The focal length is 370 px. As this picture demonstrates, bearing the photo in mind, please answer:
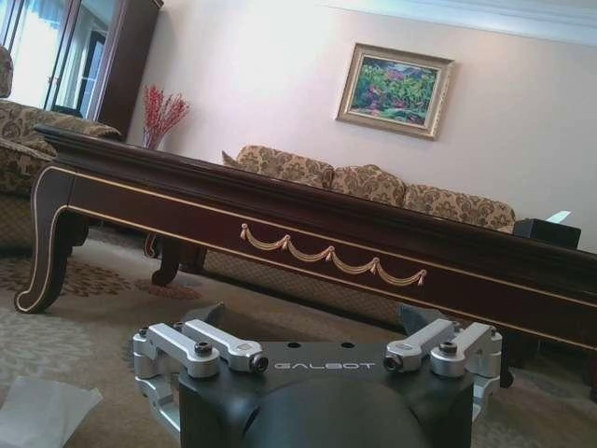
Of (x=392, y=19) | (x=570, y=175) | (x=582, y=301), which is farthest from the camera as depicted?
(x=392, y=19)

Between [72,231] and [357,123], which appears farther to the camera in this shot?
[357,123]

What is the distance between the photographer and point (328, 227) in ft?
2.83

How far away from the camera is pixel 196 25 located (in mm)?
3152

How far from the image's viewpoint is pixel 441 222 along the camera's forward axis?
0.79 metres

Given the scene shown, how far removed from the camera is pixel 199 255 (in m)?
2.09

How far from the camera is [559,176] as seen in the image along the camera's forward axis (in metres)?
2.66

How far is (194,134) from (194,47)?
0.78 metres

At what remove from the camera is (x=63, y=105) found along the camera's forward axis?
9.722 feet

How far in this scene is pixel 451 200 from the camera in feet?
8.17

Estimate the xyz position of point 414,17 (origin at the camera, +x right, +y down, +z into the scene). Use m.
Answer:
(0.966, -1.675, 2.880)

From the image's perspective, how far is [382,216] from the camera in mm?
826

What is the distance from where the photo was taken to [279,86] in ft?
9.90

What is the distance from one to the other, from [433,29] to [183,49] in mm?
2092

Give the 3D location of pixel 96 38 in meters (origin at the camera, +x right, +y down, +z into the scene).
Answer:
(-1.585, -1.513, 2.897)

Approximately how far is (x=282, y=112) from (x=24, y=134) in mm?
1844

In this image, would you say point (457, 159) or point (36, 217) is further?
point (457, 159)

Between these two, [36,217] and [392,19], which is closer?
[36,217]

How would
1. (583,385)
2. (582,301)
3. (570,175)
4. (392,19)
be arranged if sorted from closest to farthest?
1. (582,301)
2. (583,385)
3. (570,175)
4. (392,19)

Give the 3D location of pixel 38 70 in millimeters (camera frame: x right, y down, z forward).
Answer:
(-2109, -1294, 2981)

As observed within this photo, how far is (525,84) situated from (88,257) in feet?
10.46

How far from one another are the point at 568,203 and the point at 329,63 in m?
2.10

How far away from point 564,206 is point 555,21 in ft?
4.63
